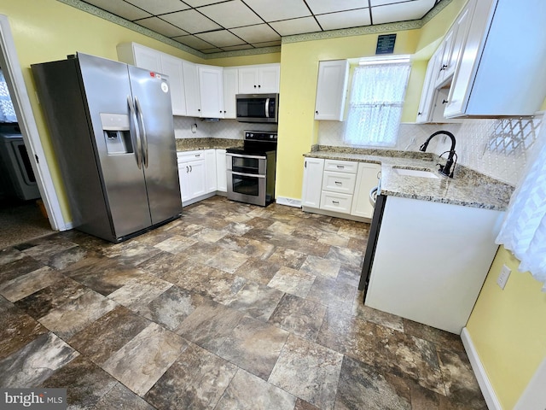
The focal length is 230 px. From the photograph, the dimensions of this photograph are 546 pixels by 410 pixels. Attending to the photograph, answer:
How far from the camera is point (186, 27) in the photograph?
321cm

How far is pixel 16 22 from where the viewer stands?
220 cm

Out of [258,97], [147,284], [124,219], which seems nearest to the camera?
[147,284]

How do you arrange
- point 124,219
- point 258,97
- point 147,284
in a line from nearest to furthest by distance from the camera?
point 147,284 → point 124,219 → point 258,97

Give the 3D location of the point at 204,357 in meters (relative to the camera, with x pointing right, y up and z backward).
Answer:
(-0.41, -0.91, -1.37)

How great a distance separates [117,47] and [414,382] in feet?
14.7

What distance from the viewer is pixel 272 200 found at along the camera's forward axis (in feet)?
13.8

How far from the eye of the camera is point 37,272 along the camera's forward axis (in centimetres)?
205

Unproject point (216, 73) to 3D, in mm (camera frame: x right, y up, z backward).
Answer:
(-984, 2287, -3977)

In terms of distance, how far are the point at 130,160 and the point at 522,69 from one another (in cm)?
316

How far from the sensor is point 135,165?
257 centimetres

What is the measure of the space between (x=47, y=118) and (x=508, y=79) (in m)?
3.89

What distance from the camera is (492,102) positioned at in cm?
125

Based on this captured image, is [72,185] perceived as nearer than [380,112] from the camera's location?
Yes

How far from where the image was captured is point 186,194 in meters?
3.75

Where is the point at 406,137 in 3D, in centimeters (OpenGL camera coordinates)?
(195, 98, -335)

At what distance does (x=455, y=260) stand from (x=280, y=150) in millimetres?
2898

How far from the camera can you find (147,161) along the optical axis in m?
2.68

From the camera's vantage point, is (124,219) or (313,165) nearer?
(124,219)

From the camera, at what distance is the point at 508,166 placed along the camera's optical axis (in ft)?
4.79

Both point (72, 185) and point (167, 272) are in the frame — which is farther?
point (72, 185)

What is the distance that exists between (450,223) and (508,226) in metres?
0.36

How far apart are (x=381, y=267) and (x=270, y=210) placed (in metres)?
2.31
